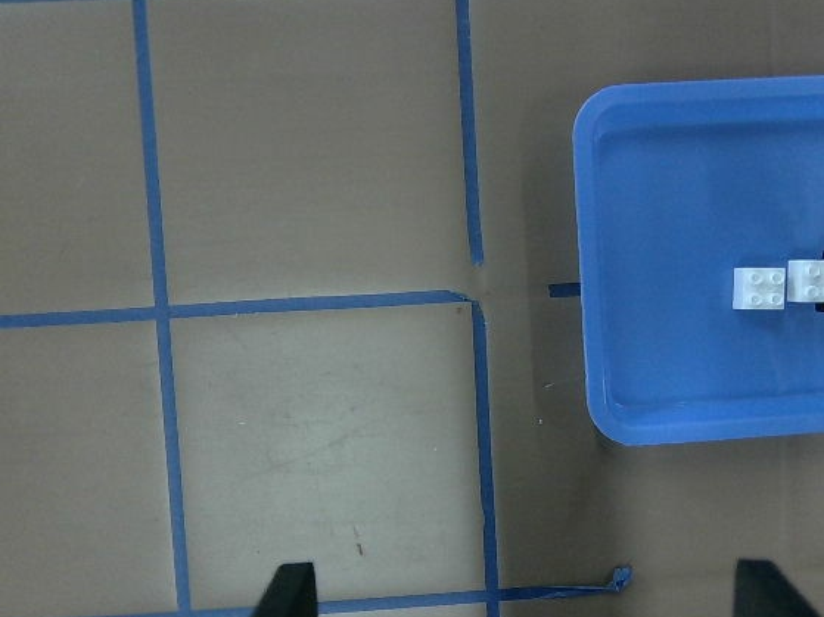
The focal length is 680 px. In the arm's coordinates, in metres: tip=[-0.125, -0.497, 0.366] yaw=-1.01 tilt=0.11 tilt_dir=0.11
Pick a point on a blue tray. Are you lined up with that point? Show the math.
Blue tray: at (712, 177)
Spot straight below the gripper: (472, 391)
Offset right in the image ~ 0.190 m
Offset up in the image ~ 0.164 m
Image right, in the arm's axes = (cos(yaw), sin(yaw)) = (cos(-1.01), sin(-1.01)) = (0.532, -0.847)
Image up, in the arm's axes = (-sin(yaw), cos(yaw)) = (0.847, 0.532)
Move = offset right * image right + offset up * image up = 0.190 * (0.532, -0.847) + 0.164 * (0.847, 0.532) = (0.240, -0.074) m
Goal = tip + move = (-0.125, -0.497) + (0.240, -0.074) = (0.115, -0.571) m
Distance to move = sqrt(0.240**2 + (-0.074)**2) = 0.251 m
Lined up (within 0.02 m)? 0.251 >= 0.02, so no
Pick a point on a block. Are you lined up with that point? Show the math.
Block: at (758, 284)
Spot straight below the gripper: (472, 391)
Offset right in the image ~ 0.218 m
Offset up in the image ~ 0.078 m
Image right, in the arm's axes = (cos(yaw), sin(yaw)) = (cos(-1.01), sin(-1.01)) = (0.532, -0.847)
Image up, in the arm's axes = (-sin(yaw), cos(yaw)) = (0.847, 0.532)
Move = offset right * image right + offset up * image up = 0.218 * (0.532, -0.847) + 0.078 * (0.847, 0.532) = (0.182, -0.143) m
Goal = tip + move = (-0.125, -0.497) + (0.182, -0.143) = (0.057, -0.640) m
Distance to move = sqrt(0.182**2 + (-0.143)**2) = 0.231 m
Lined up (within 0.02 m)? 0.231 >= 0.02, so no
